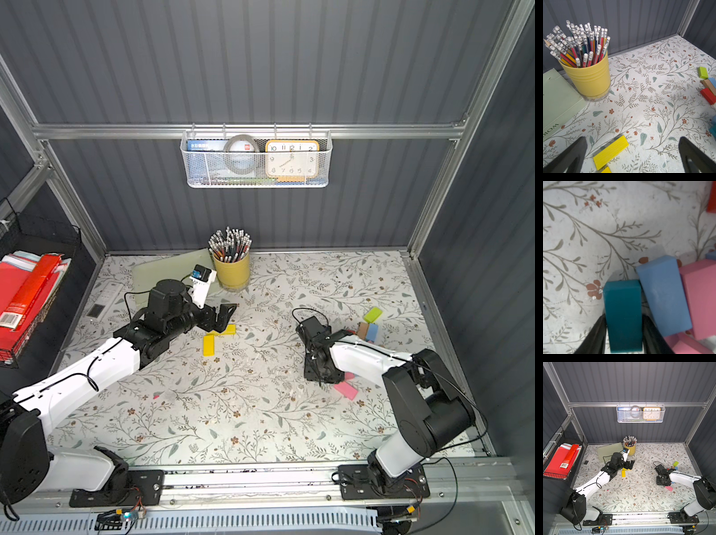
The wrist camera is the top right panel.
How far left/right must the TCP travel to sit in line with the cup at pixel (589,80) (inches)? left: 4.2 inches
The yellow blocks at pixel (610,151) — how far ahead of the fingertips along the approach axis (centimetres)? 8.8 centimetres
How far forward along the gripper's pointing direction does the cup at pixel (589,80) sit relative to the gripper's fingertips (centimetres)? 16.1 centimetres
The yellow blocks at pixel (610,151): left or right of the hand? left
